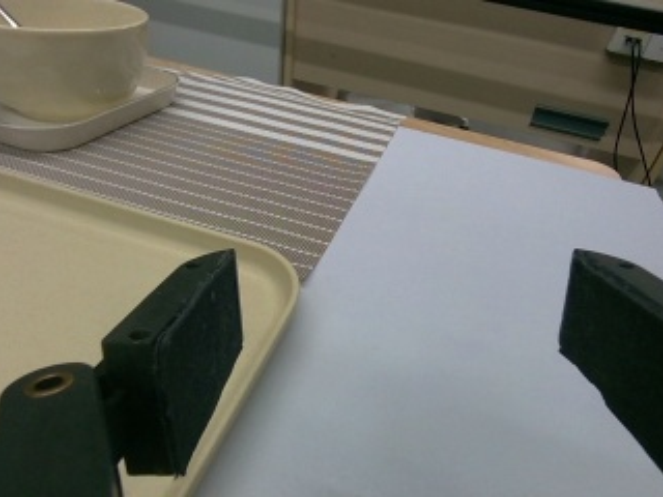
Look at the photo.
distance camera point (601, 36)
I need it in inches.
approx. 44.7 in
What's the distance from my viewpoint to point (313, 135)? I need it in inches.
approx. 14.4 in
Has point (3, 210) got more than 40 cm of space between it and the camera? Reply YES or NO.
NO
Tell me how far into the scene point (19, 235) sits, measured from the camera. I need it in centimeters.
approx. 22.0 cm
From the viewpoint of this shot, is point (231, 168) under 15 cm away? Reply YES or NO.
NO
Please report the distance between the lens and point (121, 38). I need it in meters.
approx. 0.296 m
